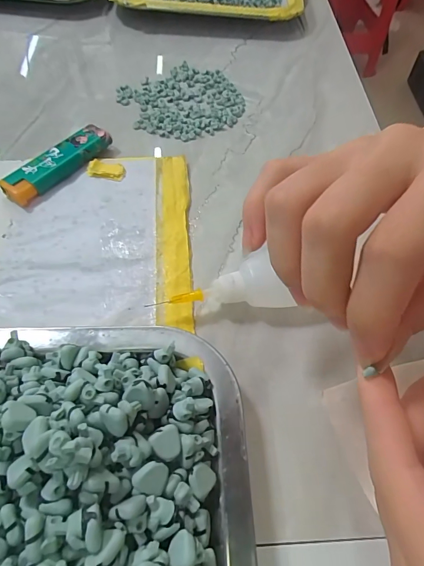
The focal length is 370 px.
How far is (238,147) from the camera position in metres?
0.282

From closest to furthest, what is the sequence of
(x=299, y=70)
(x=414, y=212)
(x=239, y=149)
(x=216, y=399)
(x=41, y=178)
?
(x=414, y=212)
(x=216, y=399)
(x=41, y=178)
(x=239, y=149)
(x=299, y=70)

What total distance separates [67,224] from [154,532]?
174 millimetres

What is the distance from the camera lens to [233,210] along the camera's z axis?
24.9cm

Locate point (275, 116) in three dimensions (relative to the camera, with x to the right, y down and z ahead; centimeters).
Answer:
(5.1, -13.3, 30.3)

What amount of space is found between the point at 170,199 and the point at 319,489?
0.183 m

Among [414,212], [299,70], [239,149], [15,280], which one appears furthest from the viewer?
[299,70]

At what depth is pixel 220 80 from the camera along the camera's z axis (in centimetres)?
31.8

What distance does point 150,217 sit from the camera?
237mm

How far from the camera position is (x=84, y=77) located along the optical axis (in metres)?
0.316

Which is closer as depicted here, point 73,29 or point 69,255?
point 69,255

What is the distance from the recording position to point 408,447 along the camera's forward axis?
0.116 m

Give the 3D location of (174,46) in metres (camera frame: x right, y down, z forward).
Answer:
(-0.035, -0.222, 0.356)

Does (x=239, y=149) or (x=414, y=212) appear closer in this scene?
(x=414, y=212)

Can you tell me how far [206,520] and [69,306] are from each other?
0.411 ft

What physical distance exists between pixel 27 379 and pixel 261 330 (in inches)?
4.64

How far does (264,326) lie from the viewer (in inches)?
8.21

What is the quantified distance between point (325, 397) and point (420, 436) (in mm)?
62

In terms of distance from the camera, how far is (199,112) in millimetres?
295

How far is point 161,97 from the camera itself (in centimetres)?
30.3

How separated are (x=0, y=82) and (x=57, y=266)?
7.84 inches

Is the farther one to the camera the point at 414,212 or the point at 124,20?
the point at 124,20

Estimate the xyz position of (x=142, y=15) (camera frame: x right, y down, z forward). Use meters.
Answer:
(-0.064, -0.244, 0.346)
